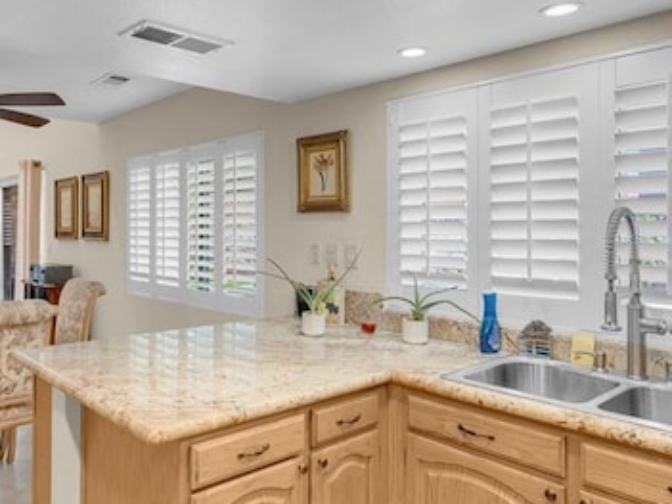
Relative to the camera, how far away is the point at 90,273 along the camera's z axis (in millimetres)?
5144

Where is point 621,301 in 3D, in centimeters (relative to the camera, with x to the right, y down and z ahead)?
(103, 18, 238)

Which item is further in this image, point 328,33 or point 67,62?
point 67,62

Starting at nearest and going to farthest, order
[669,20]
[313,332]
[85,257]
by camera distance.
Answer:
[669,20]
[313,332]
[85,257]

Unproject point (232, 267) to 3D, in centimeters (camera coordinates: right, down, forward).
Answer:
(-72, 10, 383)

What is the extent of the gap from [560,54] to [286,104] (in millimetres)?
1548

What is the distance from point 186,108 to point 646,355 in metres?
3.21

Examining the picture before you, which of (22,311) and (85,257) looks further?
(85,257)

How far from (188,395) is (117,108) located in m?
3.42

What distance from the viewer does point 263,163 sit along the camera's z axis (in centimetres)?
361

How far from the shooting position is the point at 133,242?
462cm

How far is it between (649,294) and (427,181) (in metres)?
0.99

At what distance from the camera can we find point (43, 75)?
317 cm

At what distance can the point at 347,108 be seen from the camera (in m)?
3.15

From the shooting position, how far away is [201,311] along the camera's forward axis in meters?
4.03

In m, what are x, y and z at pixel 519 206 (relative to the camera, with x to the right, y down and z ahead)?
(0.74, -0.20, 2.58)

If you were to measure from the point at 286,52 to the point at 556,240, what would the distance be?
136 cm

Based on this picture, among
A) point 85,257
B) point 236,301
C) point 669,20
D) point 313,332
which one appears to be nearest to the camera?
point 669,20

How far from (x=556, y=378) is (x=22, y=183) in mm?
5681

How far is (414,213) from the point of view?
2.91m

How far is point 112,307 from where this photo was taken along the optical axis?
191 inches

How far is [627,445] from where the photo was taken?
1.72 m

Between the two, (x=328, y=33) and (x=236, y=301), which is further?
(x=236, y=301)
